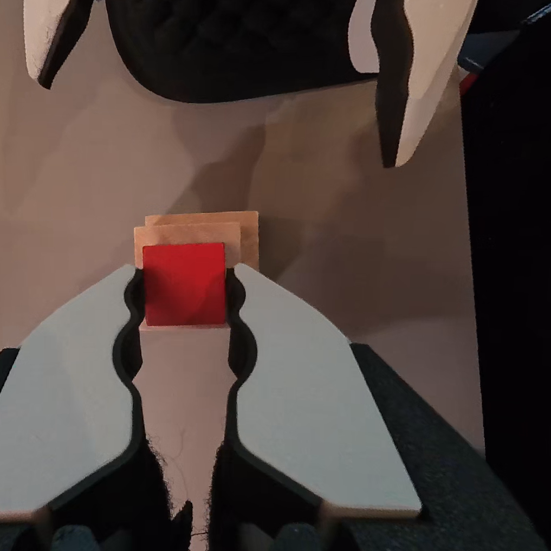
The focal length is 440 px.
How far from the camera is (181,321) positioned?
131 mm

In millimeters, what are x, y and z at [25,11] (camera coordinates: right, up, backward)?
(-72, 76, -118)

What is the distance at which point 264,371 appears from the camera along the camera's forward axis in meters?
0.088

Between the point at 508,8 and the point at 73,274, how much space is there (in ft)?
1.561

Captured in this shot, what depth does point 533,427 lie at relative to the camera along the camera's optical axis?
0.317 meters

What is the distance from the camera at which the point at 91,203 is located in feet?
0.764

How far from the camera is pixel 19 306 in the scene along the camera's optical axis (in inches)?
9.10

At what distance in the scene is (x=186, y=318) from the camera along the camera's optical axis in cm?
13.1

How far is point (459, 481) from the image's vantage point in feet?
0.237

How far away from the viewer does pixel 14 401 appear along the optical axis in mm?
72

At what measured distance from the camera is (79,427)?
6.9 centimetres

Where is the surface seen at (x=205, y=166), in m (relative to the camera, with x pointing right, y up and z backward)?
(-0.040, 0.059, -0.240)

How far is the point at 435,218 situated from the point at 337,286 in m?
0.062

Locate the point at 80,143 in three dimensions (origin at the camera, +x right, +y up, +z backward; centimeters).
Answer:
(-10.9, 7.3, -22.9)
